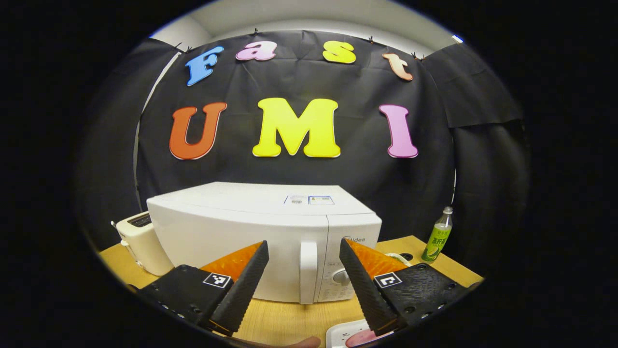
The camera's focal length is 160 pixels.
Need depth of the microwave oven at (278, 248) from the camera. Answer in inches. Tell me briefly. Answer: 6.8 inches.
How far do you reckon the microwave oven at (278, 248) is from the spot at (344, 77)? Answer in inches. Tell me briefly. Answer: 30.7 inches or so.
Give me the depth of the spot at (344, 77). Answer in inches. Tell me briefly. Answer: It's about 22.8 inches away.
